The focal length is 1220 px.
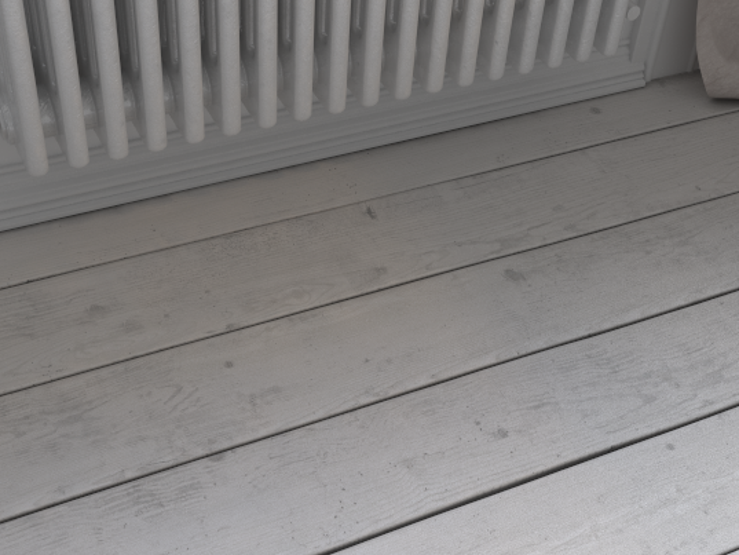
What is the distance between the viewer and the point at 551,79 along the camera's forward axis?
189cm

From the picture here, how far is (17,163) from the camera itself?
1.59 metres

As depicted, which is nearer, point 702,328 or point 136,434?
point 136,434

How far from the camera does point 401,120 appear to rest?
1.80 metres

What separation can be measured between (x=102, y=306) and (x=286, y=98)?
35cm

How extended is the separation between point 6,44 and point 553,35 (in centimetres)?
72

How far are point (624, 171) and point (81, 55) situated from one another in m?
0.78

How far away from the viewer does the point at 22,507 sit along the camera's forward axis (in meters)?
1.27

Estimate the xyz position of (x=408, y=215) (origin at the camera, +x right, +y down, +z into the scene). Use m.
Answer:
(0.05, -0.08, 1.68)

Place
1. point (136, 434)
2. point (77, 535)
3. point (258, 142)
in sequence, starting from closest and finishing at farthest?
point (77, 535) → point (136, 434) → point (258, 142)

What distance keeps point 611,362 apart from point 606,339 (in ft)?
0.13

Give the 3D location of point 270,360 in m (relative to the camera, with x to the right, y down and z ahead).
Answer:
(-0.12, 0.10, 1.45)

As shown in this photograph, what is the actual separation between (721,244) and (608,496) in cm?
50

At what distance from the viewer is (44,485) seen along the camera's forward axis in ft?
4.25

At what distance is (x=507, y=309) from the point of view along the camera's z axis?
5.07 feet

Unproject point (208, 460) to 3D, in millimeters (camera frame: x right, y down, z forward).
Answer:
(-175, 200, 1332)

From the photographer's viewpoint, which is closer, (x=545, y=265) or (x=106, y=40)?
(x=106, y=40)

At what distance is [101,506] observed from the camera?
1.28 m

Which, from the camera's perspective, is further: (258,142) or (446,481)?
(258,142)

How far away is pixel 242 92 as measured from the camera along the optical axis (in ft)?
5.11

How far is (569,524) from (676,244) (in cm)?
53

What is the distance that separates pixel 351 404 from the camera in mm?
1408

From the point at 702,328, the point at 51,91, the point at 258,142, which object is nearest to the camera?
the point at 51,91
